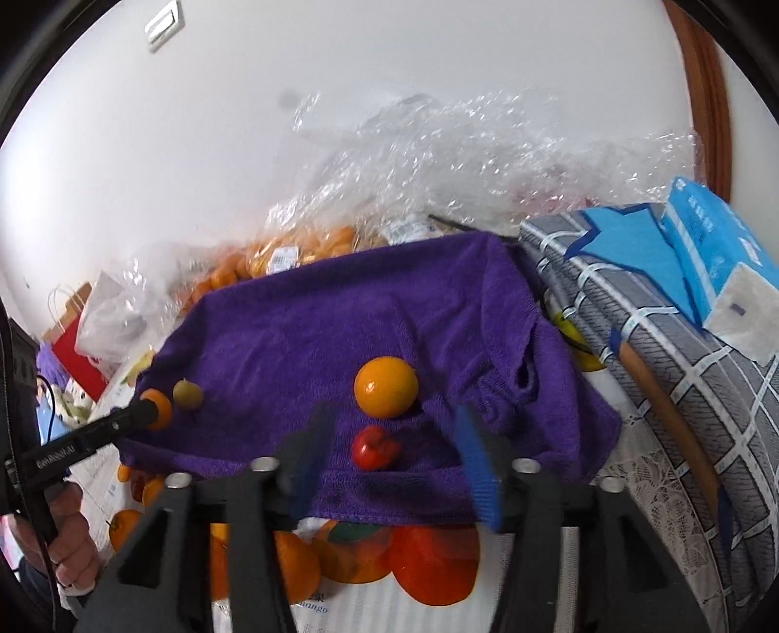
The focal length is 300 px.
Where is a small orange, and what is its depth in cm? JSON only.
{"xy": [385, 383], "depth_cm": 15.3}
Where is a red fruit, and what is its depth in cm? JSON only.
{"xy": [374, 451], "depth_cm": 13.3}
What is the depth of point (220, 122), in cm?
31.6
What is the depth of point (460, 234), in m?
0.247
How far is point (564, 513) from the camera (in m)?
0.061
